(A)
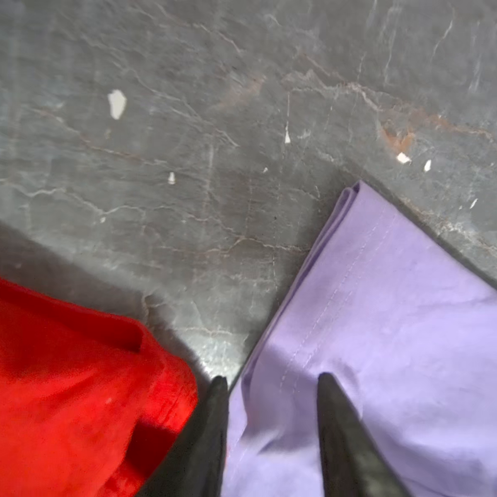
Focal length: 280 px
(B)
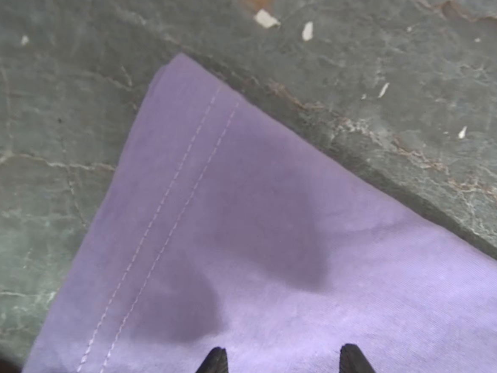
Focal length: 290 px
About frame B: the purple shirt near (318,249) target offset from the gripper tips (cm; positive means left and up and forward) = -1.4, 2.4, 2.9
